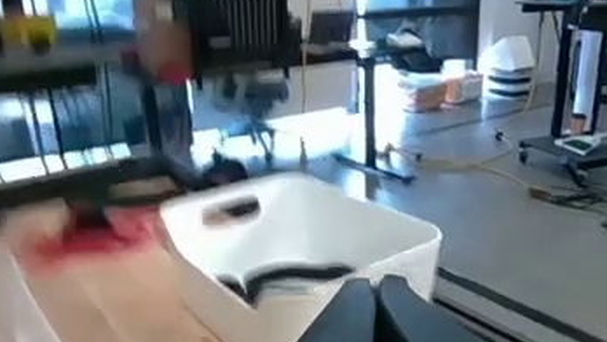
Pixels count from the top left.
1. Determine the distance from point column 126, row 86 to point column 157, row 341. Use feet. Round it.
11 feet
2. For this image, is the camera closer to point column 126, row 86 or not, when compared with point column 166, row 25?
no
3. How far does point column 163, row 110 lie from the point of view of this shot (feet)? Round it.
11 feet
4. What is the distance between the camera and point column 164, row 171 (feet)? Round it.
3 feet
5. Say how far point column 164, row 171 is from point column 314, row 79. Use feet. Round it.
12 feet
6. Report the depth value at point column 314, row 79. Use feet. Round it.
15 feet
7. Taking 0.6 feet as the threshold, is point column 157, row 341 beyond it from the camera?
yes
